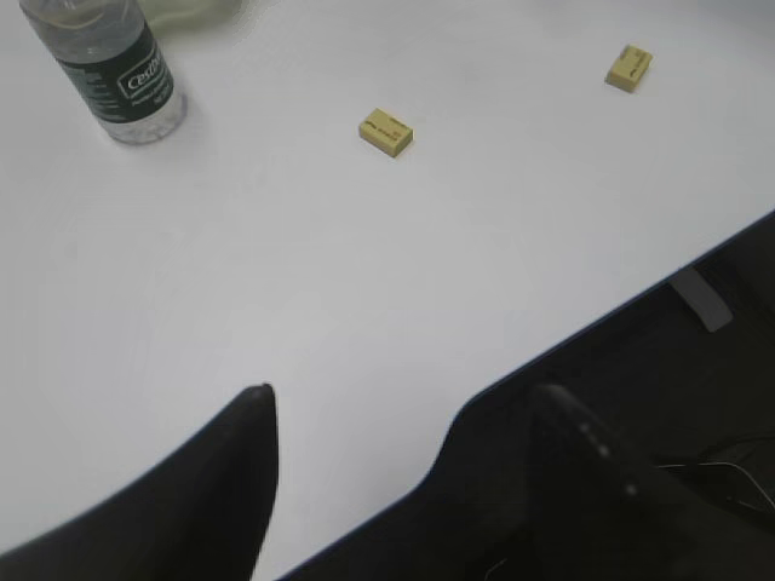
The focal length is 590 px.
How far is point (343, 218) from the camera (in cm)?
38.2
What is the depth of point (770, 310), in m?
1.107
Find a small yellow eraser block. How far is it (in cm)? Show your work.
Location: (380, 130)
Opposite edges: (366, 120), (406, 145)
Size in pixels = √((406 − 366)² + (145 − 120)²) = 47 px
Real size ≈ 3.3 cm
Distance = focal length × real size ÷ size in pixels = 590 × 3.3 ÷ 47 = 41.4 cm
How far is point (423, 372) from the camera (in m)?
0.334
